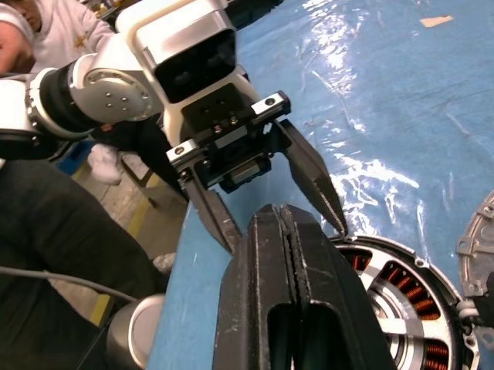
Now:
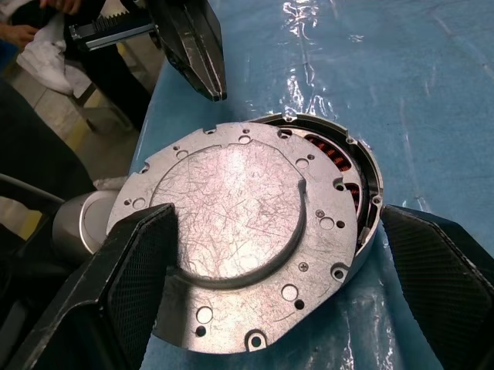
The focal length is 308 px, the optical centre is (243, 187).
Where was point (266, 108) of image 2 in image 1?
hidden
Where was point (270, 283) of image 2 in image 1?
out of view
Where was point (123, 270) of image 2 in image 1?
on the gripper
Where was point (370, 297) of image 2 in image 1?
out of view
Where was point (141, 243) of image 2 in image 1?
on the gripper
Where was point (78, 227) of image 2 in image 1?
[127, 339]
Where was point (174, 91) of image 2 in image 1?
hidden
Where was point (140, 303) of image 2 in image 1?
on the gripper
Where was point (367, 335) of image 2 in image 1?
out of view
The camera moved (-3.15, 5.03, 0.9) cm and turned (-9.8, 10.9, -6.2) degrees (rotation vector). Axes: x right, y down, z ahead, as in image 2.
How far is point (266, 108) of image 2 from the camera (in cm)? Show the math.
In image 1: hidden, so can't triangulate
Depth ≈ 21.9 cm
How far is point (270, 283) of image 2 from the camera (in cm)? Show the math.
In image 1: out of view, so can't triangulate
Depth ≈ 8.9 cm
